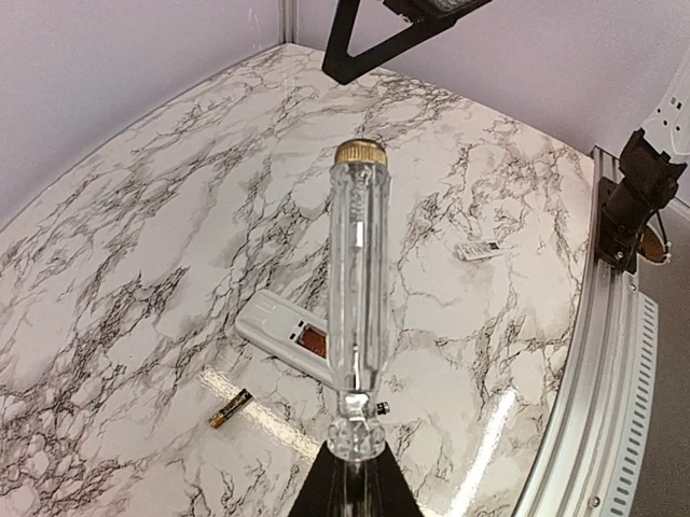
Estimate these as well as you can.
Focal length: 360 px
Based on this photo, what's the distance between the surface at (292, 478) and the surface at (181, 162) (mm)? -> Roughly 415mm in a straight line.
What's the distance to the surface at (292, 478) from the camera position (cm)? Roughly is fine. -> Estimated at 25cm.
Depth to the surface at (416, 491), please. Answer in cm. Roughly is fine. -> Maybe 25cm.
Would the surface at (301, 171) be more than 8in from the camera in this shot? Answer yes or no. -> yes
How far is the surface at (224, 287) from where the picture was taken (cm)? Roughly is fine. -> Somewhere near 34cm.
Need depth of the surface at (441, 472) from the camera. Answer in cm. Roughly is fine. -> Depth: 26cm.
